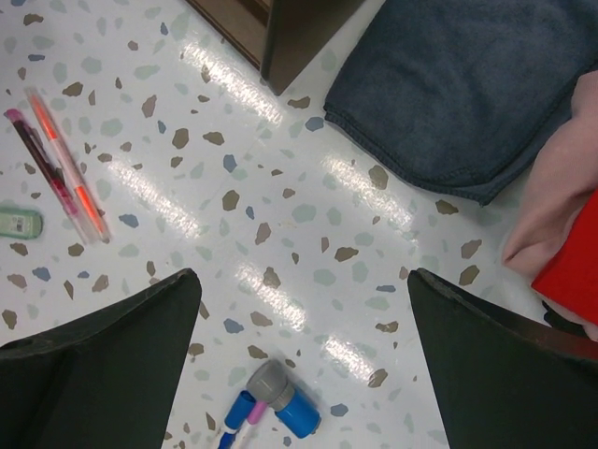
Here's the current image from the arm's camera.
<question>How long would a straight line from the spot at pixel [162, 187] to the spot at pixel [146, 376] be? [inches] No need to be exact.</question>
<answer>They're about 10 in apart.</answer>
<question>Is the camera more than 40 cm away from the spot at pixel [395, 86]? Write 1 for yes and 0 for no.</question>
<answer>0</answer>
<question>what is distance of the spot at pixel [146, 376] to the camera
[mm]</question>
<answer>100 mm, roughly.</answer>
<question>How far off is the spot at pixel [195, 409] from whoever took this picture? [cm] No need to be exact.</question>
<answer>Roughly 34 cm.</answer>
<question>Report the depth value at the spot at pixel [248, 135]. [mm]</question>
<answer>The spot at pixel [248, 135] sits about 321 mm away.</answer>
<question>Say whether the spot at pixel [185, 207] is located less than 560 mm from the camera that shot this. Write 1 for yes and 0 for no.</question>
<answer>1</answer>
